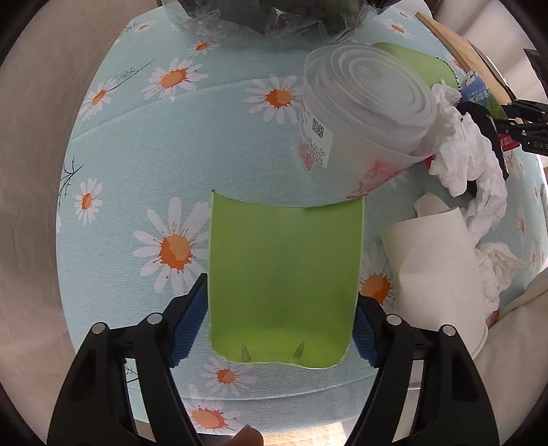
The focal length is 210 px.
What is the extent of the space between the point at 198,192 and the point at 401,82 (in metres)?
0.133

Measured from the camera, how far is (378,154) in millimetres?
77

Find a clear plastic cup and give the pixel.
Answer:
(363,124)

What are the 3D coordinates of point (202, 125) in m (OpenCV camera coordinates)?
(-0.051, -0.071, 0.136)

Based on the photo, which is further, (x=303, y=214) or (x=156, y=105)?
(x=156, y=105)

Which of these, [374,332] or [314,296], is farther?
[314,296]

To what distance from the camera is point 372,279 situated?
124mm

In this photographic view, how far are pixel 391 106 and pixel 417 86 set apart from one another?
0.031 meters

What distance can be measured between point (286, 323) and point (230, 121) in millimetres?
134

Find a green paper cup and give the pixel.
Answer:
[284, 274]

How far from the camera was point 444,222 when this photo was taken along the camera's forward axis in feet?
0.245

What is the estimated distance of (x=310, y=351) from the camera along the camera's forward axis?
9.2cm

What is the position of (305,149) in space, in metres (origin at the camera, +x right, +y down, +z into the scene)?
(0.018, -0.042, 0.114)

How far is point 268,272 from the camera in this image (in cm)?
10.4

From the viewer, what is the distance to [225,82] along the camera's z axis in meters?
0.143

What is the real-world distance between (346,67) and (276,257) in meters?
0.096

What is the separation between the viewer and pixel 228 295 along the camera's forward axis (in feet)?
0.323

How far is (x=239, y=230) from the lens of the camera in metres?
0.106

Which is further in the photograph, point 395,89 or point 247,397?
point 247,397
